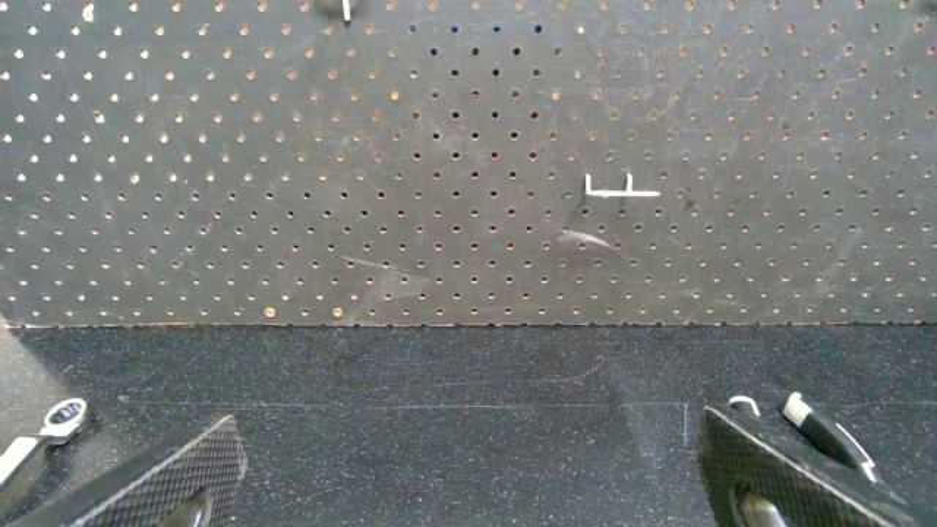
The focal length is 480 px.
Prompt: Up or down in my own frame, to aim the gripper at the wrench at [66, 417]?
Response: down

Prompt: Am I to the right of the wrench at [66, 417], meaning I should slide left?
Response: yes

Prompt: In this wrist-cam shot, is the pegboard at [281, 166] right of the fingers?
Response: no

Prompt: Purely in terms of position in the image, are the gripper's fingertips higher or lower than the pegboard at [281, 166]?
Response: lower

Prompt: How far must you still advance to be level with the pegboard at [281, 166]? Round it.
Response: 9 inches

